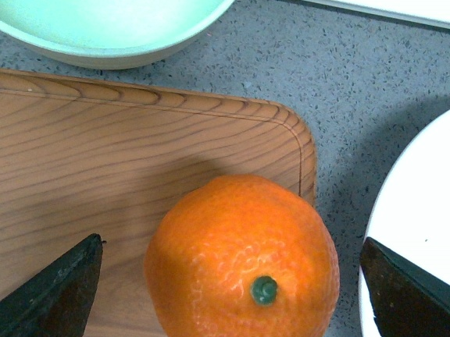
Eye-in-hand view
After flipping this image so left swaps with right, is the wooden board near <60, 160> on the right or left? right
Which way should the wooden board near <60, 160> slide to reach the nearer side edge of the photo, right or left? left
